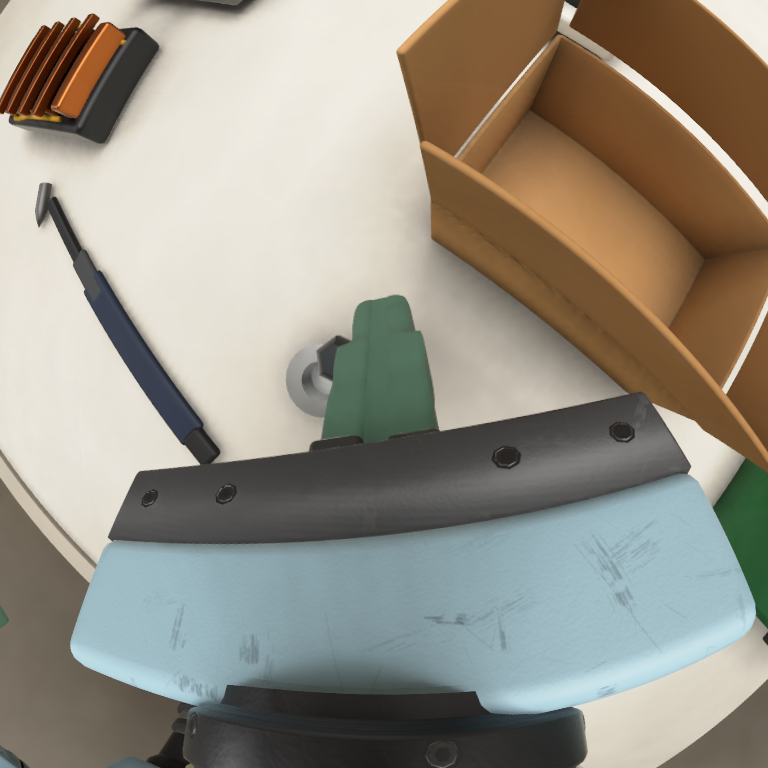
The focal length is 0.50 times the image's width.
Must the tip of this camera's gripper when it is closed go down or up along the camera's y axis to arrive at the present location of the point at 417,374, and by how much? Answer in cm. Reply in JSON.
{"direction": "down", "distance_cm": 2.3}

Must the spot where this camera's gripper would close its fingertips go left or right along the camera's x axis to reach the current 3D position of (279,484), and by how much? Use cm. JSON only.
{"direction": "left", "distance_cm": 1.9}

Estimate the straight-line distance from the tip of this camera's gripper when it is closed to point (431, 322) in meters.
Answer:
0.108

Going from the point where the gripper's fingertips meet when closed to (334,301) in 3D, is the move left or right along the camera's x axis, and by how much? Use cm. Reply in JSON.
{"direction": "left", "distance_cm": 3.4}

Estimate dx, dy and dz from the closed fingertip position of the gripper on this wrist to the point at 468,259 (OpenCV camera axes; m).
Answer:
(0.051, -0.052, 0.077)

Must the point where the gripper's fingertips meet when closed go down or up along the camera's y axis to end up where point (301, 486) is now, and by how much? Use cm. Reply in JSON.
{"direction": "down", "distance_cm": 4.3}

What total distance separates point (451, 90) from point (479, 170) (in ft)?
0.417

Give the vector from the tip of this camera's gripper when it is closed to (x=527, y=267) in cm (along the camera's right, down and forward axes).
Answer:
(6.3, -2.7, 0.8)

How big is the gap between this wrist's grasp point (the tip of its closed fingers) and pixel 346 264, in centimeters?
11.9

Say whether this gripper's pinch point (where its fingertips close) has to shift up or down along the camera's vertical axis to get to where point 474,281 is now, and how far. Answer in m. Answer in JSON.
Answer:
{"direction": "up", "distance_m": 0.042}

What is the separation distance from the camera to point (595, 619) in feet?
0.116

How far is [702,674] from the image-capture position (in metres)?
0.273

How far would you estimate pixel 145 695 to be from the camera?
963mm

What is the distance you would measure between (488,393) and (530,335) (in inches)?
1.91

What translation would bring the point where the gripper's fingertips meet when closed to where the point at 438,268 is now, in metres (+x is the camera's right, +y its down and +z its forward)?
(0.035, -0.051, 0.096)

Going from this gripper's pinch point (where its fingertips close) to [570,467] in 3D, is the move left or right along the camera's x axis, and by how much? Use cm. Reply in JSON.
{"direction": "right", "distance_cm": 2.8}

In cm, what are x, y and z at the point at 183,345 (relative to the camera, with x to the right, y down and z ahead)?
(-15.8, -3.0, 27.7)

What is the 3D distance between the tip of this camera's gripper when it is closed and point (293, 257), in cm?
13.9

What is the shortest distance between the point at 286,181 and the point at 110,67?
0.754ft

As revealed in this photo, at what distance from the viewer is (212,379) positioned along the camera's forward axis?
27.9 cm
